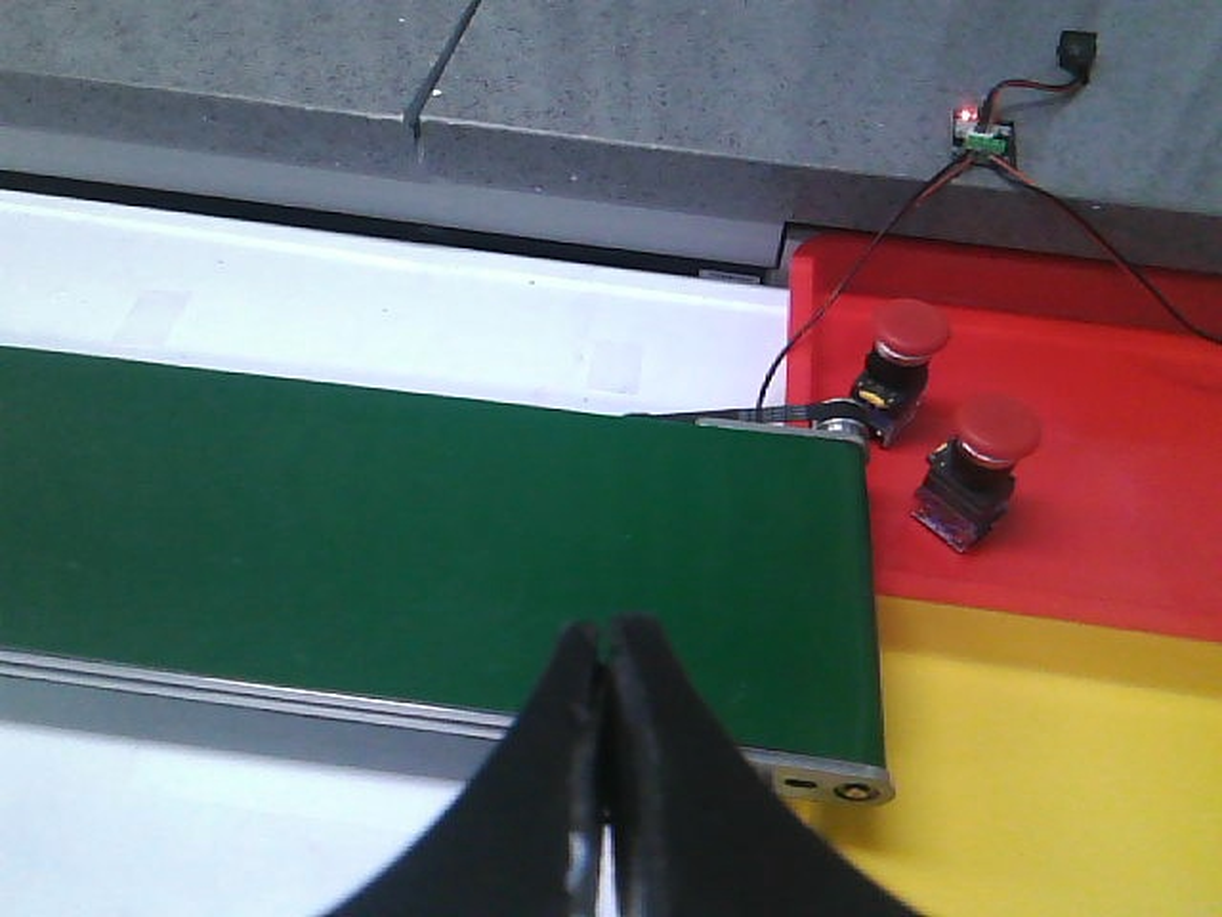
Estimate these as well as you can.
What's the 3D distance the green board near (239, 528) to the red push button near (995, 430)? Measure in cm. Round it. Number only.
33
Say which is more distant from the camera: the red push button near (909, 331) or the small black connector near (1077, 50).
small black connector
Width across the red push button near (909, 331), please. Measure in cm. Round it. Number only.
4
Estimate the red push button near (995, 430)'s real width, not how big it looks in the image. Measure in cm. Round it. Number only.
4
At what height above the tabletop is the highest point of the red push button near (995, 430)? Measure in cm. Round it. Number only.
8
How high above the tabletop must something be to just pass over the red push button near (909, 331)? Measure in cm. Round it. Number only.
8
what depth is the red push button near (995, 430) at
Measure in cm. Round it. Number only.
42
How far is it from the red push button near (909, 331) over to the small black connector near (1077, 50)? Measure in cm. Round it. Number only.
27
